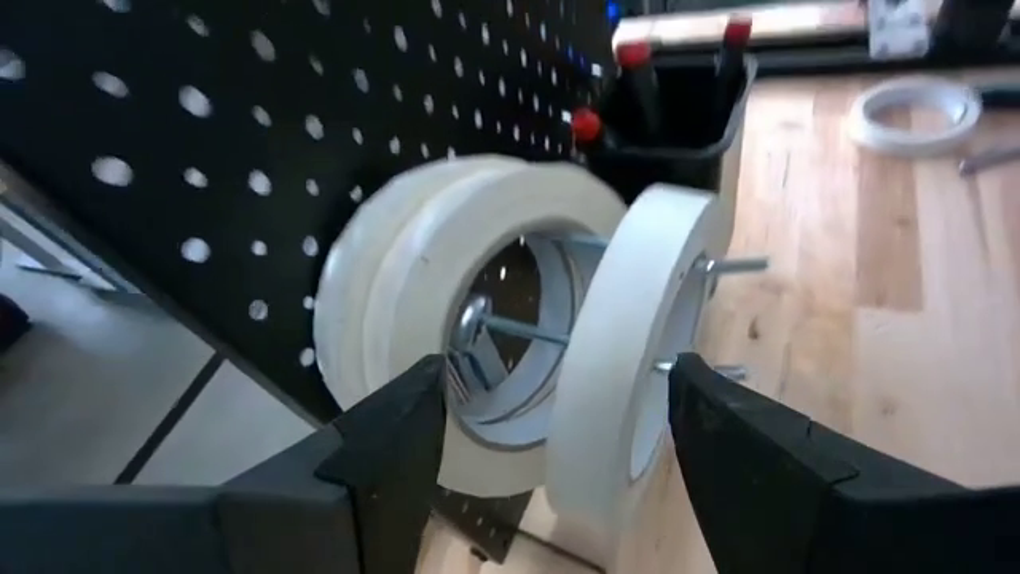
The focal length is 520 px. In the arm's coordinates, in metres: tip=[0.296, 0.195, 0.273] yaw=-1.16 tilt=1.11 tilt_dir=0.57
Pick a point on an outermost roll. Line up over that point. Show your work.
Outermost roll: pixel (639, 359)
Spot straight below the gripper: (592, 448)
Error right in the image ~ 0.016 m
Error up in the image ~ 0.016 m
Image right, in the arm's axes = (cos(yaw), sin(yaw)) = (cos(-1.16), sin(-1.16)) = (0.399, -0.917)
Image up, in the arm's axes = (-sin(yaw), cos(yaw)) = (0.917, 0.399)
Move = error right * image right + error up * image up = 0.016 * (0.399, -0.917) + 0.016 * (0.917, 0.399) = (0.021, -0.008) m
New position = tip + move = (0.296, 0.195) + (0.021, -0.008) = (0.317, 0.187) m
Length of the move = sqrt(0.021**2 + (-0.008)**2) = 0.022 m
Already lined up (within 0.02 m)? 0.022 >= 0.02, so no
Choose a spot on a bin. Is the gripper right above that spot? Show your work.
Bin: pixel (678, 118)
Spot straight below the gripper: (592, 448)
Error right in the image ~ 0.068 m
Error up in the image ~ 0.252 m
Image right, in the arm's axes = (cos(yaw), sin(yaw)) = (cos(-1.16), sin(-1.16)) = (0.399, -0.917)
Image up, in the arm's axes = (-sin(yaw), cos(yaw)) = (0.917, 0.399)
Move = error right * image right + error up * image up = 0.068 * (0.399, -0.917) + 0.252 * (0.917, 0.399) = (0.258, 0.038) m
New position = tip + move = (0.296, 0.195) + (0.258, 0.038) = (0.554, 0.233) m
Length of the move = sqrt(0.258**2 + 0.038**2) = 0.261 m
Lined up (within 0.02 m)? 0.261 >= 0.02, so no
